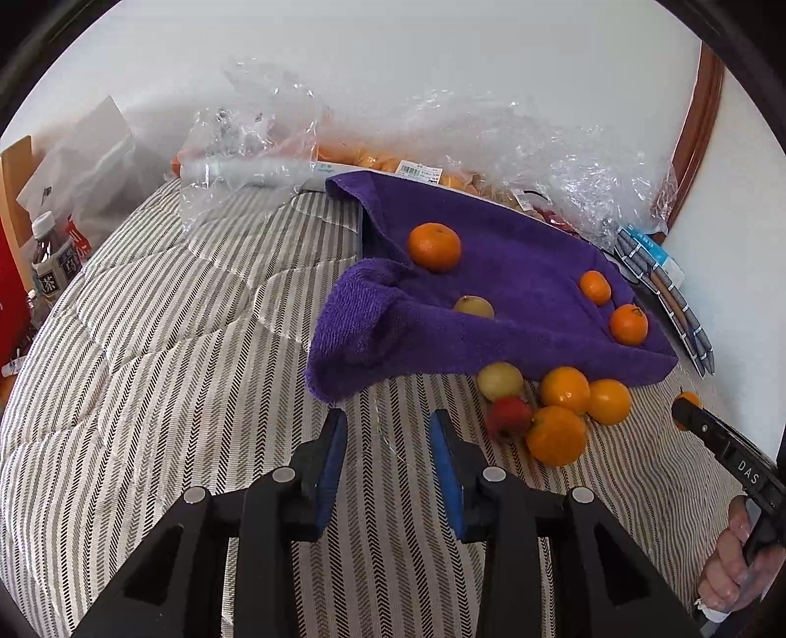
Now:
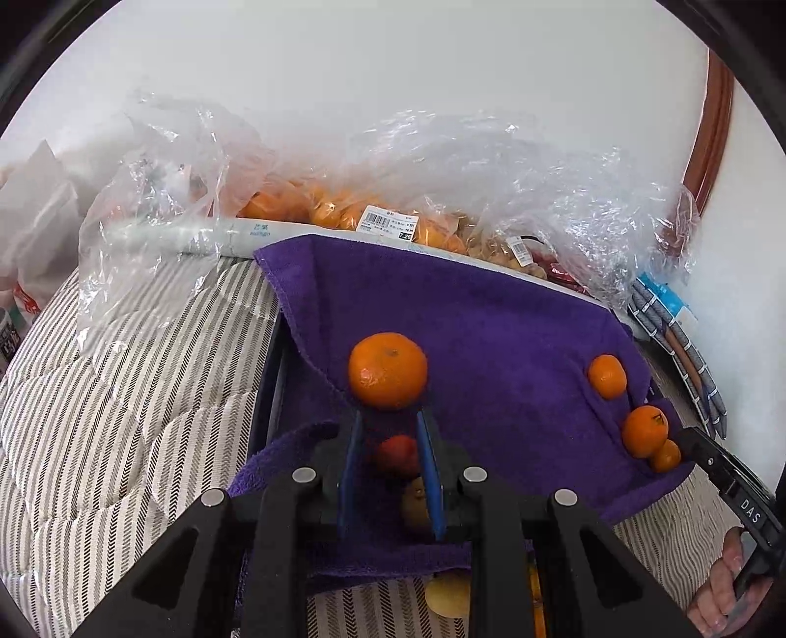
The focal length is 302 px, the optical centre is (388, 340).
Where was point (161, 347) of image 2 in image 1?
[256, 236]
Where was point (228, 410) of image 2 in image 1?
[320, 269]
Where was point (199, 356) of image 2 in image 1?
[291, 240]
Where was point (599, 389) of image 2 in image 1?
[589, 294]
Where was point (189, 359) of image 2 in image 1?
[283, 242]
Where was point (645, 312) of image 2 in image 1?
[631, 257]
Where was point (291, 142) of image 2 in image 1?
[336, 110]
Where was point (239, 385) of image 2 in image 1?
[327, 256]
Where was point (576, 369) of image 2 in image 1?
[571, 282]
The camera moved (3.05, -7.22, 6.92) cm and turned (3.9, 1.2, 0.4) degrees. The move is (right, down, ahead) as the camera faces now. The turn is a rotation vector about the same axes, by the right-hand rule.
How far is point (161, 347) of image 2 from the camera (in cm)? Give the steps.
In image 1: (256, 236)
Lens distortion: too large to triangulate
Depth: about 15.0 cm
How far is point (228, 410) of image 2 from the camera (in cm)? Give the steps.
In image 1: (320, 269)
Lens distortion: too large to triangulate
Depth: about 13.8 cm
